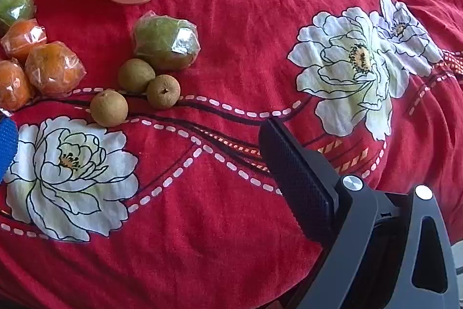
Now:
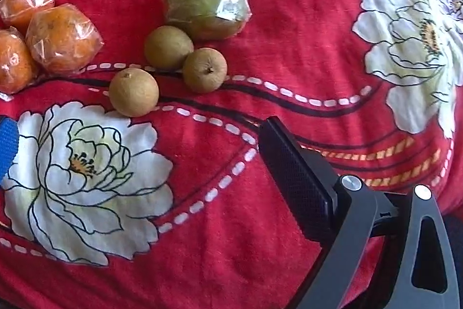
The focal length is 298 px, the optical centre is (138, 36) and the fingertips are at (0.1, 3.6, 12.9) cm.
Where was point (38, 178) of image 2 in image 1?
[34, 172]
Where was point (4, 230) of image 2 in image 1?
[5, 217]
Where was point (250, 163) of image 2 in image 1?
[197, 159]
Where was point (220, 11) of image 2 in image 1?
[175, 47]
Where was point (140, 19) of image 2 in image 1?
[115, 54]
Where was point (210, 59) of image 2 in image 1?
[167, 83]
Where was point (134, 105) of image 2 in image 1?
[109, 116]
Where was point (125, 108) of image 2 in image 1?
[102, 119]
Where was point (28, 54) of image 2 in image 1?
[27, 79]
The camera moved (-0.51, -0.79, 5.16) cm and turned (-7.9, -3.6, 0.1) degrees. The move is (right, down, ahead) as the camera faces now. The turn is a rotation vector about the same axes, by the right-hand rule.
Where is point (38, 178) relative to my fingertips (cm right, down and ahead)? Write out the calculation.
Match in image 1: (34, 172)
Lens distortion: significant, but it mostly cancels in the depth
With the camera's turn undone = (34, 172) rotated by (7.9, 3.6, -0.1) degrees = (59, 123)
Disparity in y = 123 − 178 = -55 px
Pixels from centre = 123 − 36 = 87 px
Depth = (focal length × move down − pixels from centre × move ahead) ÷ disparity = (298 × (-0.79) − 87 × 5.16) ÷ (-55) = (-235.42 − 448.92) ÷ (-55) = -684.34 ÷ (-55) = 12.4 cm
Right of the camera ≈ -4.8 cm
Down from the camera ≈ 6.7 cm
Offset = (right, down, depth) − fingertips = (-4.8, 6.7, 12.4) − (0.1, 3.6, 12.9) = (-4.9, 3.1, -0.5) cm
If I closed now, would that point be between the fingertips? no
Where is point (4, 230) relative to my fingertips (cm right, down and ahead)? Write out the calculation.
Match in image 1: (5, 217)
Lens distortion: significant, but it mostly cancels in the depth
With the camera's turn undone = (5, 217) rotated by (7.9, 3.6, -0.1) degrees = (35, 161)
Disparity in y = 161 − 230 = -69 px
Pixels from centre = 161 − 36 = 125 px
Depth = (focal length × move down − pixels from centre × move ahead) ÷ disparity = (298 × (-0.79) − 125 × 5.16) ÷ (-69) = (-235.42 − 645) ÷ (-69) = -880.42 ÷ (-69) = 12.8 cm
Right of the camera ≈ -7.5 cm
Down from the camera ≈ 10.8 cm
Offset = (right, down, depth) − fingertips = (-7.5, 10.8, 12.8) − (0.1, 3.6, 12.9) = (-7.6, 7.2, -0.1) cm
If I closed now, would that point be between the fingertips? no
